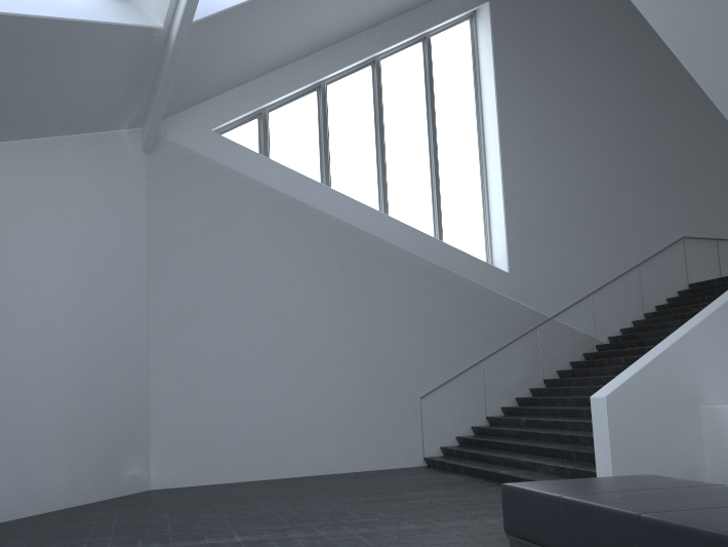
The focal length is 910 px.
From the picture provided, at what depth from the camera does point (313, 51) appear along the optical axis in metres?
17.1

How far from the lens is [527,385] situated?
1864cm

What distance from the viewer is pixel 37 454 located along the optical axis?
39.1 ft

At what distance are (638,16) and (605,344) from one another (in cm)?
809

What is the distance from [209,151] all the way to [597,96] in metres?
9.55

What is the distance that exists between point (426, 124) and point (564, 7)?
4600mm

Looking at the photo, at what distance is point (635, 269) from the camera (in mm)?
20604

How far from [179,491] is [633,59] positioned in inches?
568

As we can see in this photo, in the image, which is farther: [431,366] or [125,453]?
[431,366]

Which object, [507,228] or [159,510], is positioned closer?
[159,510]

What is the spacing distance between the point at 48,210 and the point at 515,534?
7.97m

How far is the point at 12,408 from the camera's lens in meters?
11.5

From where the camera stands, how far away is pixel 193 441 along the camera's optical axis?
1499 centimetres

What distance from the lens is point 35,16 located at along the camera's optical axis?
35.2 feet

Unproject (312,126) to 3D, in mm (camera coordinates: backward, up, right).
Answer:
(-17647, 2858, -1012)

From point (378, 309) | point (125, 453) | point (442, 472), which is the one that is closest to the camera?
point (125, 453)

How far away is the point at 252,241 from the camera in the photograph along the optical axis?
1601 cm

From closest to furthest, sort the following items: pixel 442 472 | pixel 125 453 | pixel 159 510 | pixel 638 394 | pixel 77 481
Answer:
pixel 638 394 < pixel 159 510 < pixel 77 481 < pixel 125 453 < pixel 442 472

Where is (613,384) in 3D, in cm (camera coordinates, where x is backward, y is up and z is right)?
(-1099, -131, 296)

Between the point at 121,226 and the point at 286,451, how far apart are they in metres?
4.82

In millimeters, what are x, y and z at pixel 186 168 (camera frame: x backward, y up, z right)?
(-15565, 1809, -3077)

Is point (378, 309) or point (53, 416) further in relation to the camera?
point (378, 309)

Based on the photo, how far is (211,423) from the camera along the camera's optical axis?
15.2 meters
